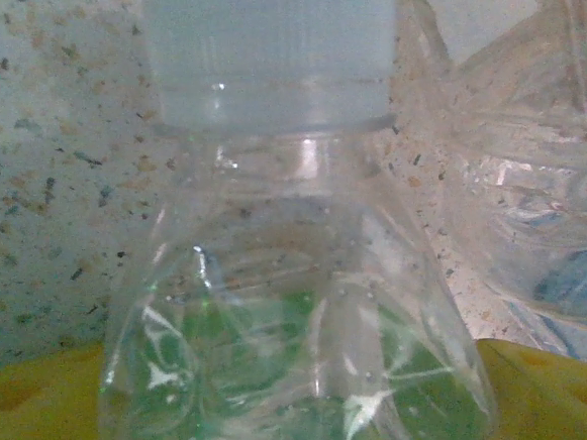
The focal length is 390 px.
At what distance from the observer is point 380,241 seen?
0.097m

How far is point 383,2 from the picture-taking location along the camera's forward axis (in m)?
0.084

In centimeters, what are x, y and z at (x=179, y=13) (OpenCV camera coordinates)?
(-2.1, -3.8, 7.1)

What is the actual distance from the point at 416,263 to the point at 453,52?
0.055 metres

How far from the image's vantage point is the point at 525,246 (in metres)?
0.116

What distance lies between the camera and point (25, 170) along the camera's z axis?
0.072 m

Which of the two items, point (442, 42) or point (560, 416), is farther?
point (442, 42)

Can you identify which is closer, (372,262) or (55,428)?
(55,428)

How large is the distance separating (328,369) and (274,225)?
0.032m

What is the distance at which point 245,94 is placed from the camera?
0.257ft

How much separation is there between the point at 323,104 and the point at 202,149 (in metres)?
0.028

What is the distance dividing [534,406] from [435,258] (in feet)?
0.161

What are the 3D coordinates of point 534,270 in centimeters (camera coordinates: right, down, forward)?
(7.4, 1.6, 11.9)

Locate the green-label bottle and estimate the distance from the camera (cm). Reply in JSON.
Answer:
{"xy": [300, 376], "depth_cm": 6.7}

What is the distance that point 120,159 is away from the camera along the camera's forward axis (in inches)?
3.03

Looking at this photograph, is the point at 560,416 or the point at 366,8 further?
the point at 366,8

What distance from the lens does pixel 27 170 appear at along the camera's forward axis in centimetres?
7.2

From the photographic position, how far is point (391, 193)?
0.101 metres
